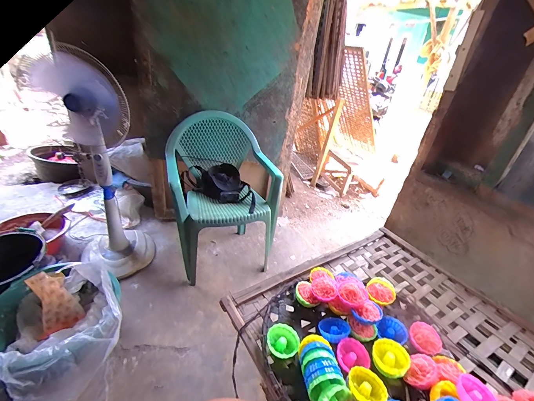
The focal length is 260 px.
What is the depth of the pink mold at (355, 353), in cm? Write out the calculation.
Endpoints: (347, 337), (347, 373)
Actual size ≈ 6.9 cm
Size in pixels = 373 − 337 = 36 px
Depth = focal length × actual size ÷ size in pixels = 260 × 6.9 ÷ 36 = 49.8 cm
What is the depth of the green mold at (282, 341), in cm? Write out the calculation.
Endpoints: (282, 323), (282, 359)
Actual size ≈ 6.8 cm
Size in pixels = 359 − 323 = 36 px
Depth = focal length × actual size ÷ size in pixels = 260 × 6.8 ÷ 36 = 49.1 cm
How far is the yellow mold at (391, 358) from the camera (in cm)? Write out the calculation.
Endpoints: (391, 339), (391, 378)
Actual size ≈ 7.3 cm
Size in pixels = 378 − 339 = 39 px
Depth = focal length × actual size ÷ size in pixels = 260 × 7.3 ÷ 39 = 48.7 cm
